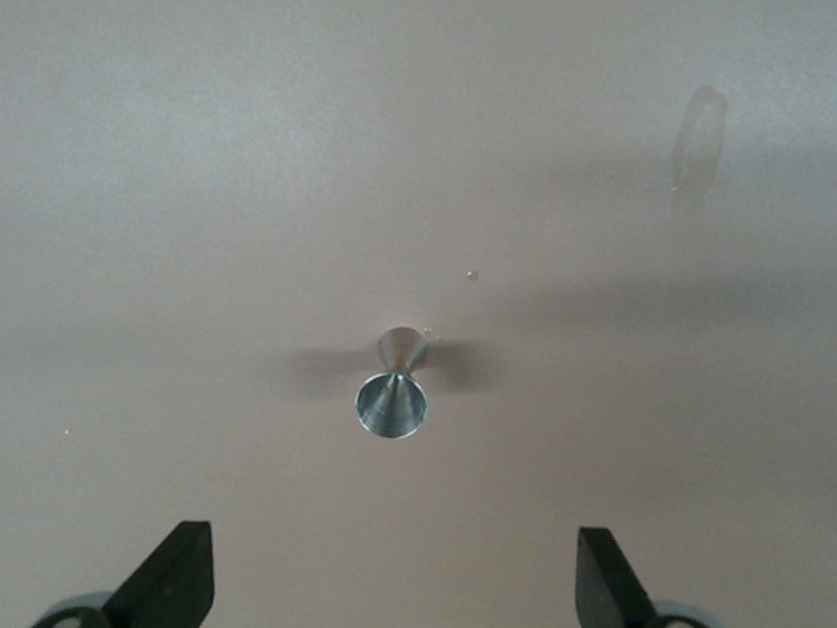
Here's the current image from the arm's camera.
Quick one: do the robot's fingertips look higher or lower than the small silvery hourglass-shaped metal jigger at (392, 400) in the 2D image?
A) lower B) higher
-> A) lower
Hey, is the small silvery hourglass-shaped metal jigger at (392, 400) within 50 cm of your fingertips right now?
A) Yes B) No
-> A) Yes
